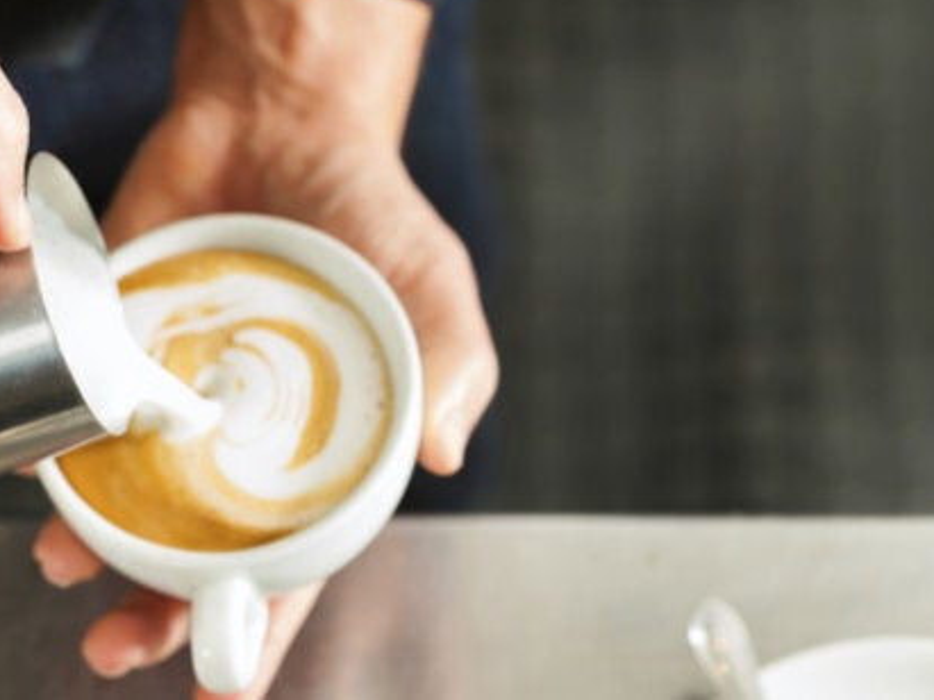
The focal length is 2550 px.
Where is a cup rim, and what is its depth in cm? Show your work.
Location: (376, 319)
Edges: (207, 564), (335, 242)
Span in the image = √((335 − 207)² + (564 − 242)²) = 347 px
Physical span ≈ 8.9 cm
Depth = focal length × physical span ÷ span in the image = 2550 × 8.9 ÷ 347 = 65.4 cm
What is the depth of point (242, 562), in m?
0.618
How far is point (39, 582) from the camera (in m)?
0.716
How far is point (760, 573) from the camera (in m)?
0.705
